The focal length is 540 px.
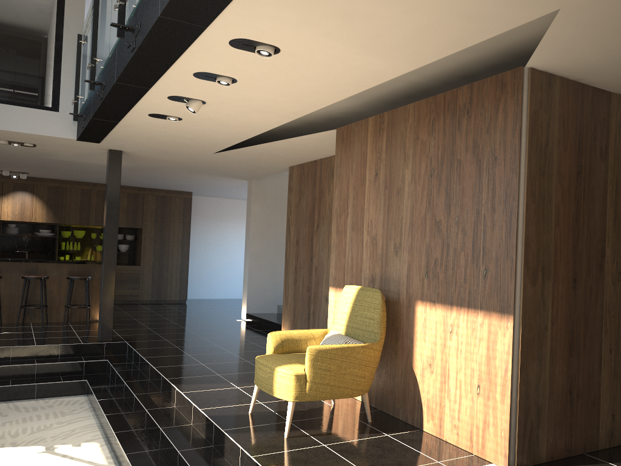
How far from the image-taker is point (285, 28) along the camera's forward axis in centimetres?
317

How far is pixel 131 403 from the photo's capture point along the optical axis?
5.67 metres

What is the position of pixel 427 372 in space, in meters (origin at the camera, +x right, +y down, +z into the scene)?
(0.93, 1.05, 4.27)

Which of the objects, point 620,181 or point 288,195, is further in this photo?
point 288,195

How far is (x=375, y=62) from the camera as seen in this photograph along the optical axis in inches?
144

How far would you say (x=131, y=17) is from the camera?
11.6ft

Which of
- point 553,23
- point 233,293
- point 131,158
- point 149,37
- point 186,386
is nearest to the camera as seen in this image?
point 553,23

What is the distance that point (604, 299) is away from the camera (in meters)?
4.03

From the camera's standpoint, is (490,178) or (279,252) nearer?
(490,178)

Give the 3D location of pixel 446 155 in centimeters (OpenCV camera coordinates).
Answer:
(106, -67, 420)

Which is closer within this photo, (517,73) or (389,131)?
(517,73)

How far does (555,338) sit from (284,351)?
2147mm

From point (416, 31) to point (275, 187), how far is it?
291 inches

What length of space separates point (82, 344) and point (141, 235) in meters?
5.62

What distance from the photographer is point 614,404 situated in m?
4.09

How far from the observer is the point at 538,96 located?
3663 millimetres

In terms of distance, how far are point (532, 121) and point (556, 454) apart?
232 cm

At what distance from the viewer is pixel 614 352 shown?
410cm

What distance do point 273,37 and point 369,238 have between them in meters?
2.26

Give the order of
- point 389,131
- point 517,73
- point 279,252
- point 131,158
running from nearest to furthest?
1. point 517,73
2. point 389,131
3. point 131,158
4. point 279,252

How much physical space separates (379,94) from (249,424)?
3394mm

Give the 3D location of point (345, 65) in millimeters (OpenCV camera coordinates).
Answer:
(248, -1219, 3758)

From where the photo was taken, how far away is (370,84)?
415 centimetres
